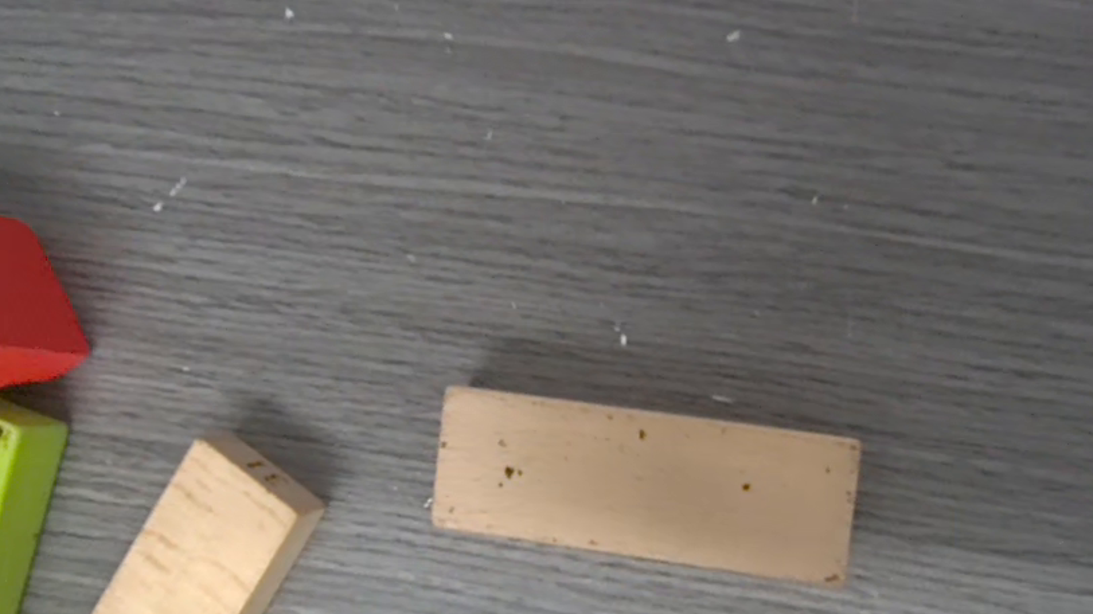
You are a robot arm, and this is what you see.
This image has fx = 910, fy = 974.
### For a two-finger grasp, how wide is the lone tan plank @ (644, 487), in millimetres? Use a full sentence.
The width across the lone tan plank @ (644, 487) works out to 24 mm.

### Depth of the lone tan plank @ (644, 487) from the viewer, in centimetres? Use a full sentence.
The z-distance from the camera to the lone tan plank @ (644, 487) is 15.7 cm.

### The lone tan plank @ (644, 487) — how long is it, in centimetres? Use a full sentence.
In the real world, the longest dimension of the lone tan plank @ (644, 487) is about 7.3 cm.

